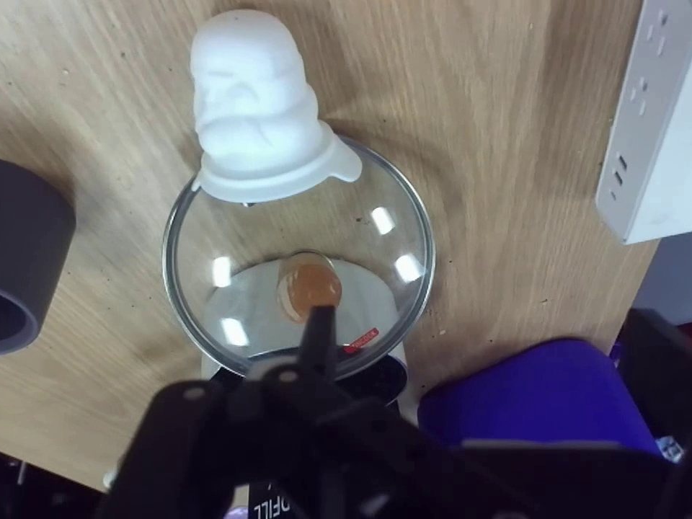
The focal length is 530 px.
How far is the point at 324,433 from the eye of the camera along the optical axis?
0.094m

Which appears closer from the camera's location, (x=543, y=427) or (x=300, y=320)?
(x=300, y=320)

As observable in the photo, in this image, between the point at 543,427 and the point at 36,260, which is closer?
the point at 36,260

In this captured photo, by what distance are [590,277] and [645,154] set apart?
0.689ft

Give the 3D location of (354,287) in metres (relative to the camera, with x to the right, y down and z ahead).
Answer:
(0.007, 0.021, 0.397)

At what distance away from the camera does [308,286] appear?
11.66 inches

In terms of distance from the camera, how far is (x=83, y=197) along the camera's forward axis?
35.0cm

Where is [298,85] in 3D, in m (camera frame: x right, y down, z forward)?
(-0.022, -0.083, 0.255)

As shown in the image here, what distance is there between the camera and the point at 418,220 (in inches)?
13.32

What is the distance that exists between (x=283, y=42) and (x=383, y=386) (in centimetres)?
27.5

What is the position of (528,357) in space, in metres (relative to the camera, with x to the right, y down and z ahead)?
(0.206, 0.111, 0.584)

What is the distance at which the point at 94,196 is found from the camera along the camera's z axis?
0.350 meters

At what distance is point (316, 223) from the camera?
1.255ft

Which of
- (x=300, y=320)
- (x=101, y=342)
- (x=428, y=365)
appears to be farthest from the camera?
(x=428, y=365)

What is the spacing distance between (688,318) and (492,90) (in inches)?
48.77

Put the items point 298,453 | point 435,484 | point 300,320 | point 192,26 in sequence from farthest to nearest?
point 300,320 → point 192,26 → point 298,453 → point 435,484

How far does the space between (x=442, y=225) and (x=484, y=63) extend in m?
0.136

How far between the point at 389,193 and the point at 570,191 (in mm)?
138

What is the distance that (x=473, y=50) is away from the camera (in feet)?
0.929

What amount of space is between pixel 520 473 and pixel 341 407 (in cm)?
3.3

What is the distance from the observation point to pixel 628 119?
30.0cm

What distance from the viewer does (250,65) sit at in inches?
9.52

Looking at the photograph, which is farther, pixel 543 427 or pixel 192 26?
pixel 543 427
